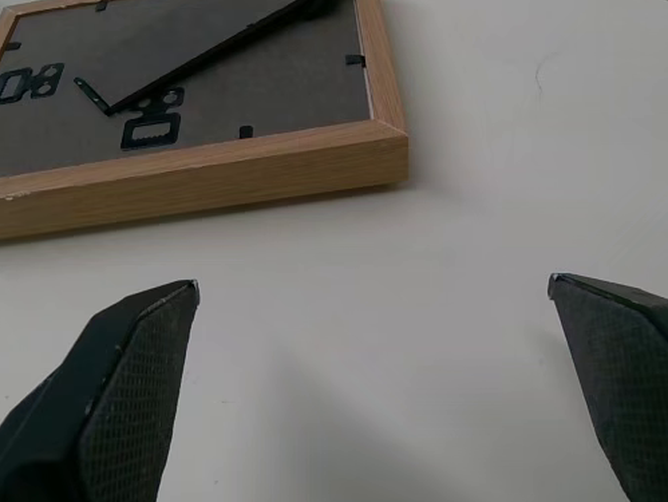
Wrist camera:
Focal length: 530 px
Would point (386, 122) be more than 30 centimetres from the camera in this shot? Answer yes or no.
No
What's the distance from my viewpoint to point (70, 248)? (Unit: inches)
7.1 inches
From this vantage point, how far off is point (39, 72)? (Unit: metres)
0.204 metres
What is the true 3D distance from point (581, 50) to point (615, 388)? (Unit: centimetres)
15.7 centimetres
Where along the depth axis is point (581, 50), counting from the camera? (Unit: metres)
0.195 metres
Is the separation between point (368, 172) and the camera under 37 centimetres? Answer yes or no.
Yes
